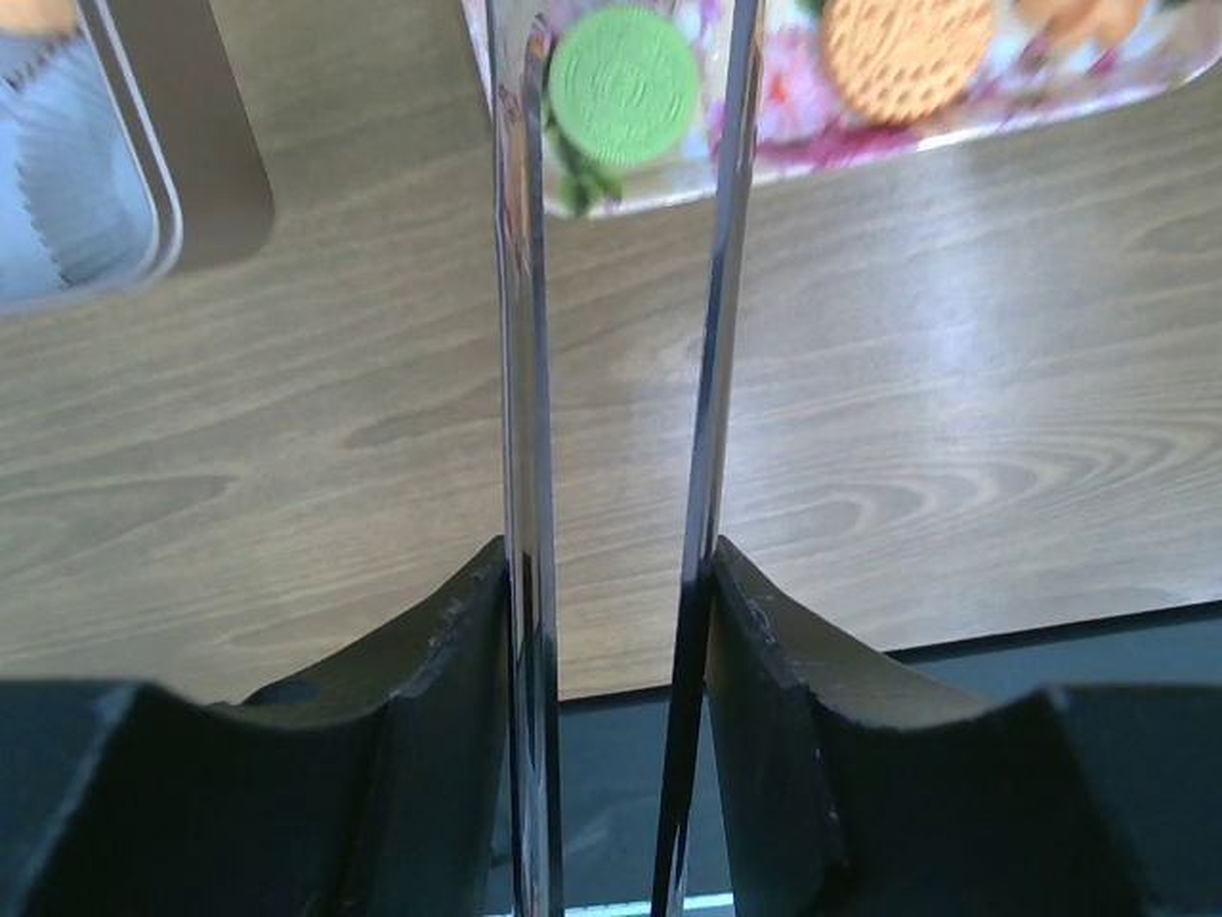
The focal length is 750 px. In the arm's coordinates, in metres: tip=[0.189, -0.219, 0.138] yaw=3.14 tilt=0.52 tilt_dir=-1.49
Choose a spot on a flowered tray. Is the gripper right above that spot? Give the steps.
Flowered tray: pixel (1024, 86)
Going straight down, the gripper lands at: (630, 387)
Offset right in the image ≈ 0.119 m
Offset up in the image ≈ 0.096 m
Image right, in the arm's axes = (cos(yaw), sin(yaw)) = (cos(3.14), sin(3.14)) = (-1.000, 0.002)
Image up, in the arm's axes = (-sin(yaw), cos(yaw)) = (-0.002, -1.000)
Move = offset right × image right + offset up × image up = 0.119 × (-1.000, 0.002) + 0.096 × (-0.002, -1.000) = (-0.119, -0.096) m
Target = tip + move = (0.189, -0.219) + (-0.119, -0.096) = (0.070, -0.315) m
Distance to move = √((-0.119)² + (-0.096)²) = 0.153 m
Lined up (within 0.02 m)? 0.153 ≥ 0.02, so no
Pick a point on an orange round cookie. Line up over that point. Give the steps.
Orange round cookie: pixel (902, 58)
Going straight down, the gripper lands at: (630, 387)
Offset right in the image ≈ 0.080 m
Offset up in the image ≈ 0.103 m
Image right, in the arm's axes = (cos(yaw), sin(yaw)) = (cos(3.14), sin(3.14)) = (-1.000, 0.002)
Image up, in the arm's axes = (-sin(yaw), cos(yaw)) = (-0.002, -1.000)
Move = offset right × image right + offset up × image up = 0.080 × (-1.000, 0.002) + 0.103 × (-0.002, -1.000) = (-0.080, -0.103) m
Target = tip + move = (0.189, -0.219) + (-0.080, -0.103) = (0.109, -0.322) m
Distance to move = √((-0.080)² + (-0.103)²) = 0.130 m
Lined up already (within 0.02 m)? 0.130 ≥ 0.02, so no
